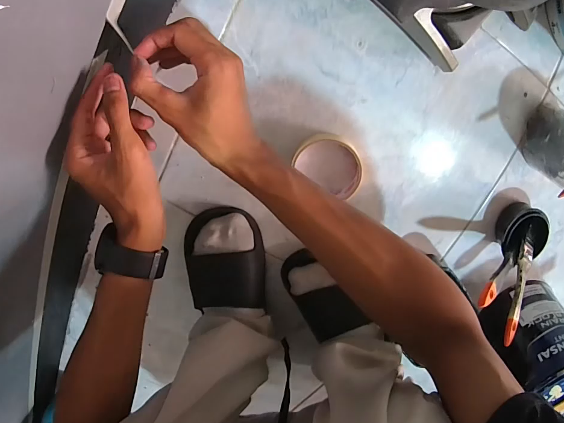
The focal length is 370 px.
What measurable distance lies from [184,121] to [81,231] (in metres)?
0.31

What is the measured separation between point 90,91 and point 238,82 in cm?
12.8

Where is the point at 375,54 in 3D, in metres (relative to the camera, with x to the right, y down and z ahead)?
(0.111, -0.174, 0.387)

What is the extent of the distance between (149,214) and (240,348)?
182mm

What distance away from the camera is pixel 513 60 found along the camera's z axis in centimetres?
37.2

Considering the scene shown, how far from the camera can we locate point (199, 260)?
0.48 metres

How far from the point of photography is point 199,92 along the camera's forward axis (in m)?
0.28

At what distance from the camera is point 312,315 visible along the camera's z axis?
0.50 meters

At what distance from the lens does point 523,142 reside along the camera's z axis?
41.0 centimetres

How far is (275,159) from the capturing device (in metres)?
0.32

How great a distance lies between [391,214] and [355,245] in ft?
0.62

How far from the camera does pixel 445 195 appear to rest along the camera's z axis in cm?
45.2

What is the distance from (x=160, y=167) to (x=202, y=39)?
22.9cm

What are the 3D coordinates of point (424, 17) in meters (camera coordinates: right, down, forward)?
(0.142, -0.177, 0.300)

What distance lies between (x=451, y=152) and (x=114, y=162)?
0.38 metres

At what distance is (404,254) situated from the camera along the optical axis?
0.976 feet

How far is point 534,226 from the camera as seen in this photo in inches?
16.50

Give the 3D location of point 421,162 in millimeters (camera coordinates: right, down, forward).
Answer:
(175, -57, 438)
